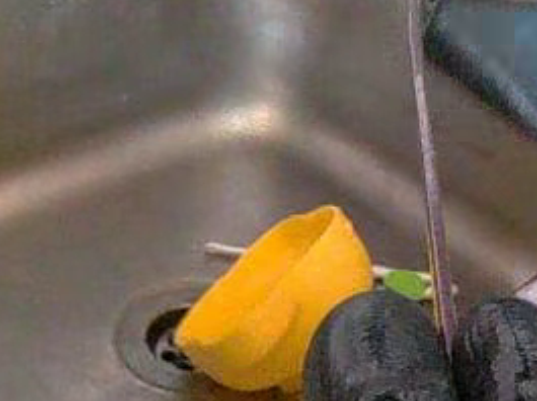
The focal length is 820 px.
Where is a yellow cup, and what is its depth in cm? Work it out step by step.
Pixel: (248, 333)
Edge pixels: (217, 380), (354, 228)
Size in the image = sqrt((354 - 217)**2 + (380 - 228)**2) = 205 px
Real size ~ 10.2 cm
Distance from the camera = focal length * real size / size in the image = 820 * 10.2 / 205 = 40.8 cm
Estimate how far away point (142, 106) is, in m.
0.514
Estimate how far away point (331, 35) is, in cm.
54.3
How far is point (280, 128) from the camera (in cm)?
57.4
